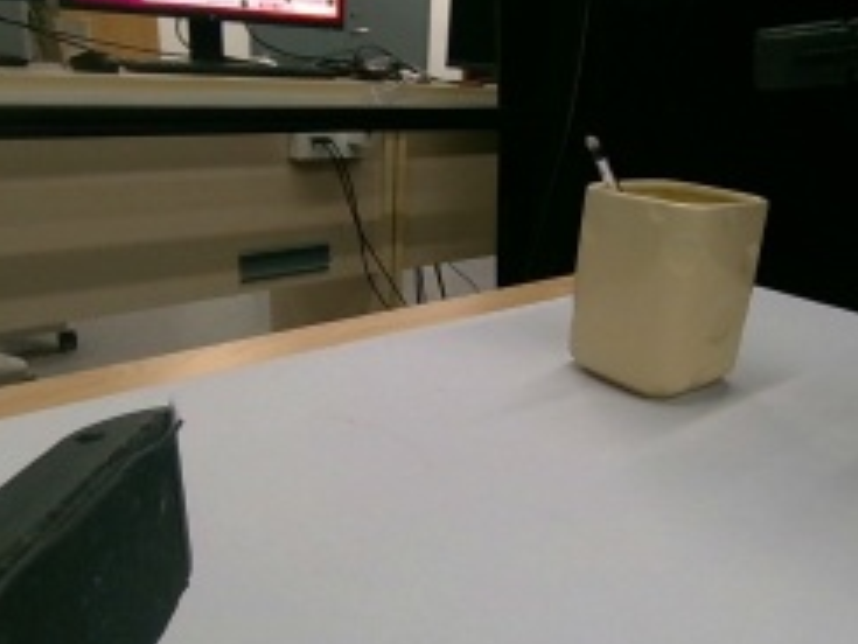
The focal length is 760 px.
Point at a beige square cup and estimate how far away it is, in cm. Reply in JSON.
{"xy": [670, 232], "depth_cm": 38.9}
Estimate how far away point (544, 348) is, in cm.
50.0
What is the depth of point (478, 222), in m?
1.831
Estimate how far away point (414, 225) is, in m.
1.723
